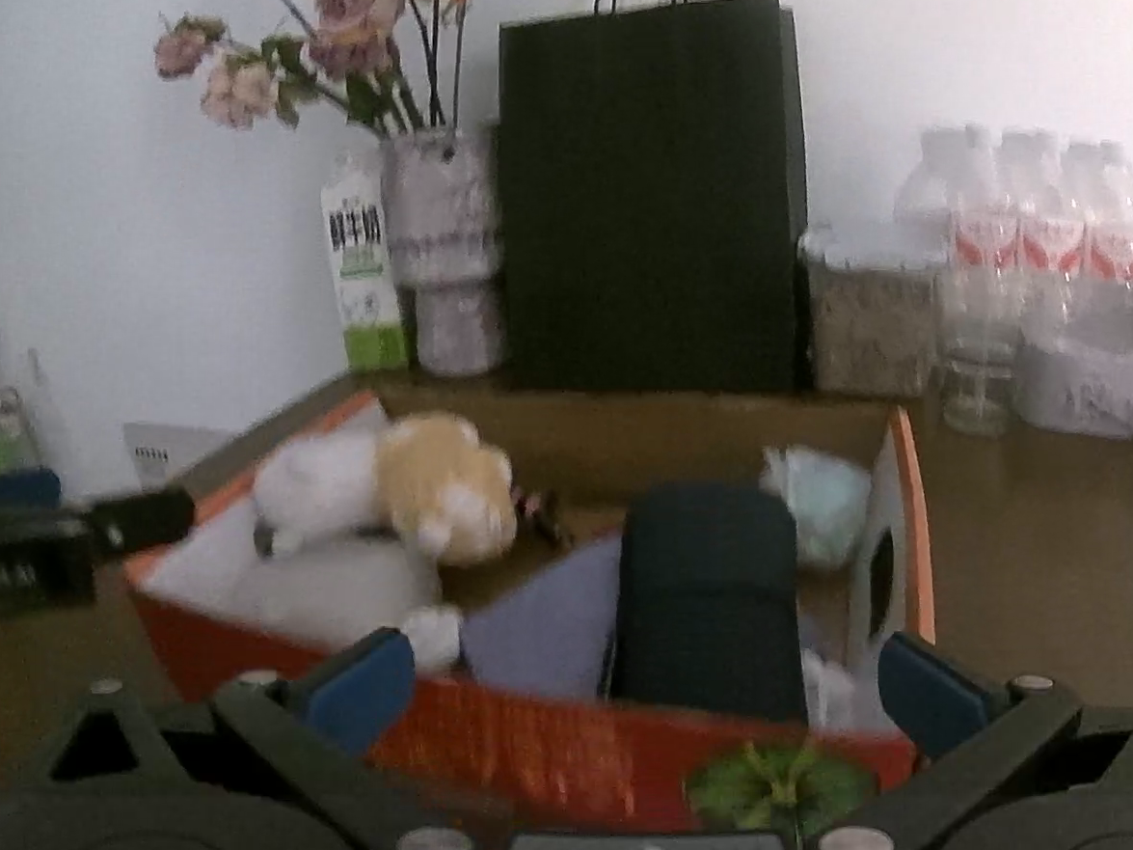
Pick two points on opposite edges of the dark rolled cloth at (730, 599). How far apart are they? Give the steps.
True size ≈ 7.0 cm
Endpoints: (619, 589), (797, 605)
Apparent size = sqrt((797 - 619)^2 + (605 - 589)^2) = 179 px
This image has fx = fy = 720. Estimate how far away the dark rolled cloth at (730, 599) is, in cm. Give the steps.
Depth = focal length * true size / apparent size = 720 * 7.0 / 179 = 28.2 cm
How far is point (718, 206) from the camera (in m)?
0.534
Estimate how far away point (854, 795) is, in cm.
18.8
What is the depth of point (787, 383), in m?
0.579
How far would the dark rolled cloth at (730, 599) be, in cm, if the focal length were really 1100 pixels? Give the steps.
Depth = focal length * true size / apparent size = 1100 * 7.0 / 179 = 43.0 cm
